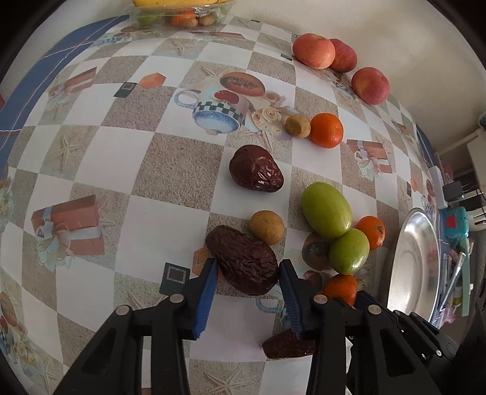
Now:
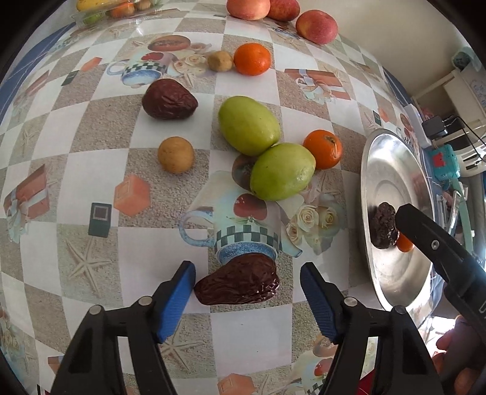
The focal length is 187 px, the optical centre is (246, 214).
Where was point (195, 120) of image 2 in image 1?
[276, 193]
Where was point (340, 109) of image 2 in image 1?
[384, 184]
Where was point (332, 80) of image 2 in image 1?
[380, 152]
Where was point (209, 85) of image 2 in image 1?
[286, 152]
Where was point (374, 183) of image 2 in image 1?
[397, 254]
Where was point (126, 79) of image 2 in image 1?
[200, 119]
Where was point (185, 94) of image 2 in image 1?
[276, 171]
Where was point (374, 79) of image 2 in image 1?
[409, 141]
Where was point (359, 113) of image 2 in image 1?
[397, 186]
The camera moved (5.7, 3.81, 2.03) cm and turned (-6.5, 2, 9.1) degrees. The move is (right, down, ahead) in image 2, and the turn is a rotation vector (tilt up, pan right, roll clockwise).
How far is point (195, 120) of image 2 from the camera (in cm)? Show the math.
Match in image 1: (276, 193)
Lens distortion: too large to triangulate
Depth ≈ 13.5 cm
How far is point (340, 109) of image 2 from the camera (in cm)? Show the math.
Match in image 1: (384, 184)
Lens distortion: too large to triangulate
Depth ≈ 18.7 cm
